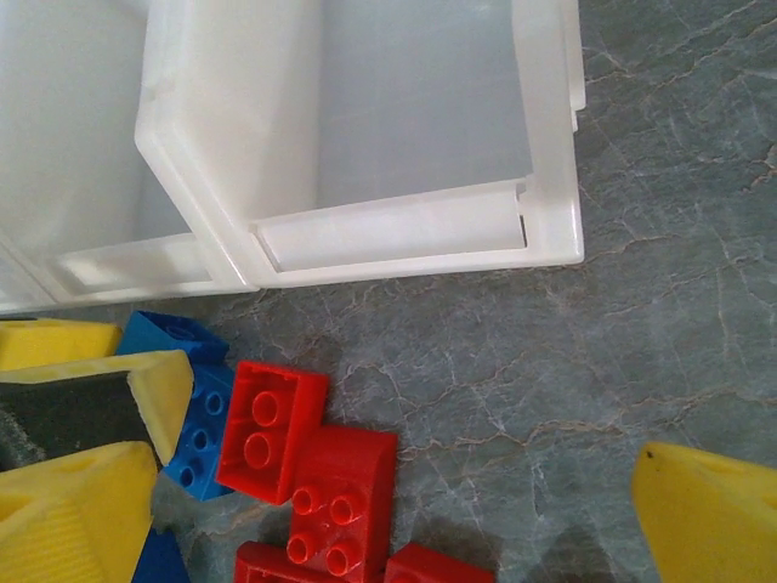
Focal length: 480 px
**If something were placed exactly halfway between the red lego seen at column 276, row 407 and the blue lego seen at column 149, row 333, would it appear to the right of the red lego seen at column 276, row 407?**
No.

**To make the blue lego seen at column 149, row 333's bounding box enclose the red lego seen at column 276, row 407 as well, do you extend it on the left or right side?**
Right.

